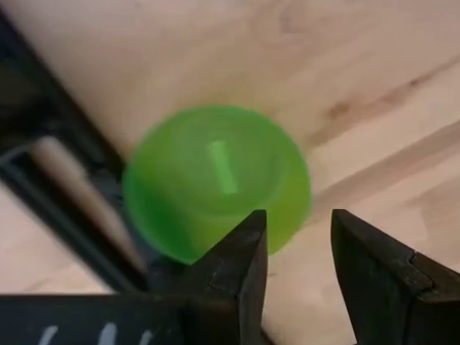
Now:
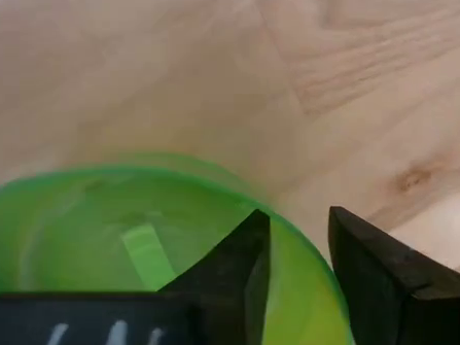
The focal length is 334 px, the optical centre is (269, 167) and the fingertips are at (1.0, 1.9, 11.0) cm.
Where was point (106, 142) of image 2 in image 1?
[182, 94]
